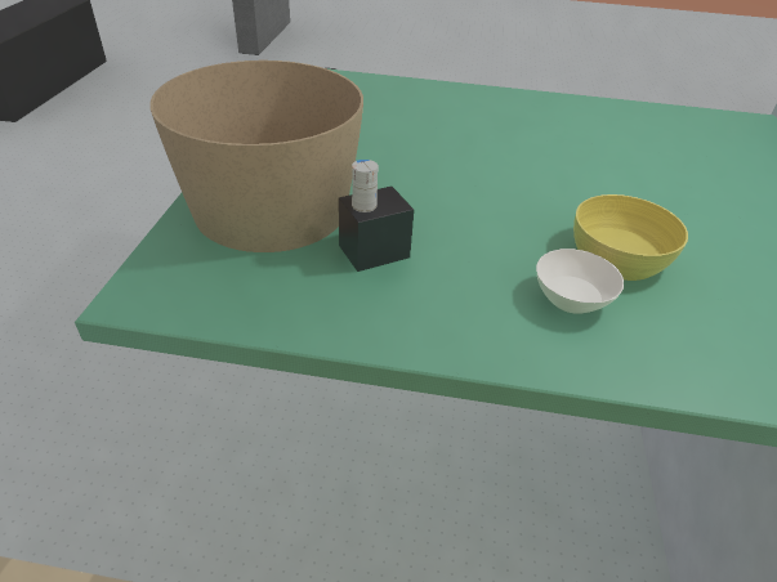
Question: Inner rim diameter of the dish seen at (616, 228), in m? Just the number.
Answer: 0.120

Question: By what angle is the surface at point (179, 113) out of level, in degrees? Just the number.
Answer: 83

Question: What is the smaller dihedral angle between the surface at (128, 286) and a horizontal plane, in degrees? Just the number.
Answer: 0

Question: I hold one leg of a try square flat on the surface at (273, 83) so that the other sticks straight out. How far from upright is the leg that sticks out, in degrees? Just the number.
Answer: 83

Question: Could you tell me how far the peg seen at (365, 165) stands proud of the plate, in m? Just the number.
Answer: 0.048

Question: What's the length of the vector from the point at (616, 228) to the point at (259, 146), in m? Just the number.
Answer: 0.445

